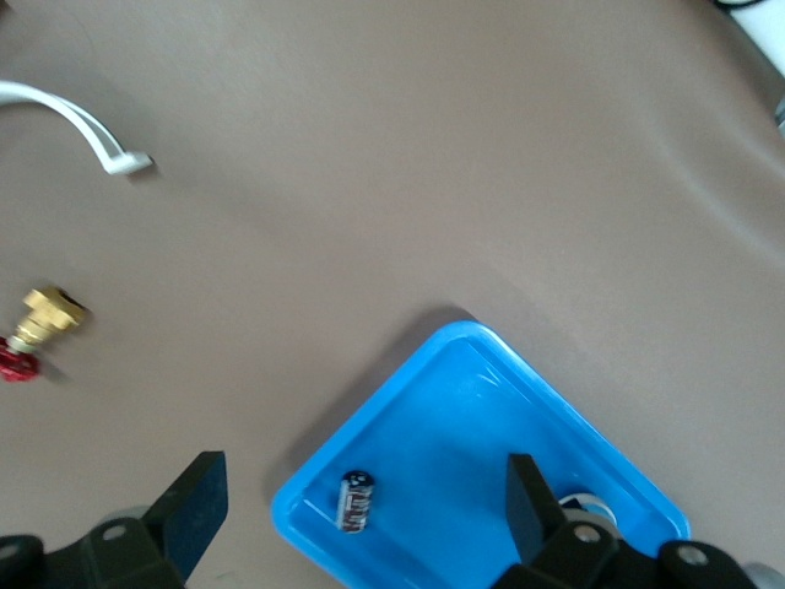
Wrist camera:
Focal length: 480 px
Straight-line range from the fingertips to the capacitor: 281 mm.
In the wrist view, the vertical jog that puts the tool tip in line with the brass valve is 18 mm up.
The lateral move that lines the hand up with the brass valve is 279 mm to the left.
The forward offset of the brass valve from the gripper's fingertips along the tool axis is 216 mm.
